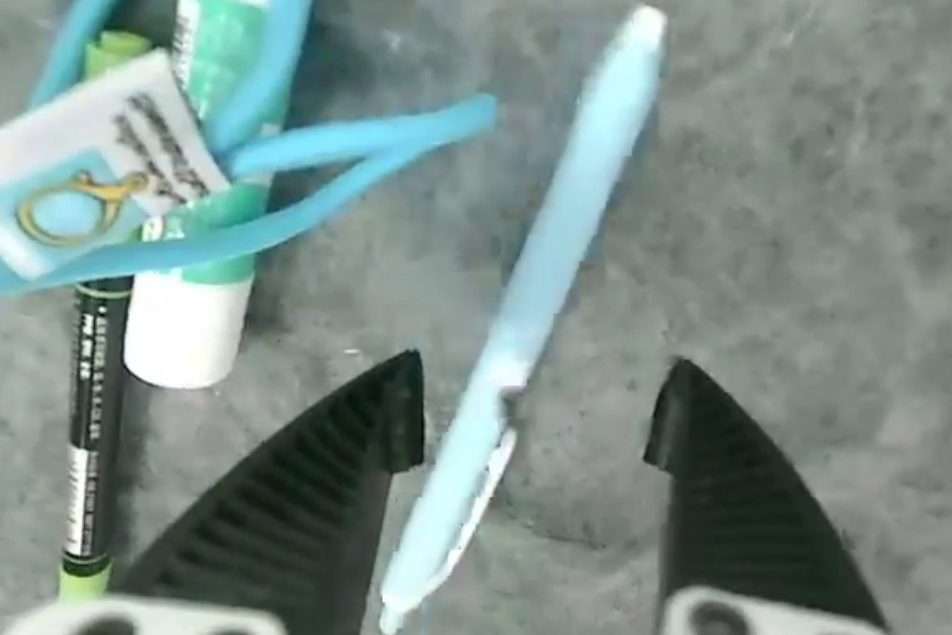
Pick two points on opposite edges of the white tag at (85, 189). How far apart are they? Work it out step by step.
Actual span ~ 2.0 cm
Endpoints: (44, 106), (111, 241)
Span in the image = sqrt((111 - 44)**2 + (241 - 106)**2) = 151 px
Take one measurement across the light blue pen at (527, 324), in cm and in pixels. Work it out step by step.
Actual span ~ 1.2 cm
Endpoints: (497, 312), (549, 333)
Span in the image = sqrt((549 - 497)**2 + (333 - 312)**2) = 56 px
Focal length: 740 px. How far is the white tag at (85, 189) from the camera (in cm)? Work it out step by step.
Depth = focal length * actual span / span in the image = 740 * 2.0 / 151 = 9.8 cm
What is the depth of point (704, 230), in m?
0.146
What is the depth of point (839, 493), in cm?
16.5
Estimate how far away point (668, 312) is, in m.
0.152
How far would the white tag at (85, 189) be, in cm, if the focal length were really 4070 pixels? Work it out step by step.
Depth = focal length * actual span / span in the image = 4070 * 2.0 / 151 = 53.9 cm
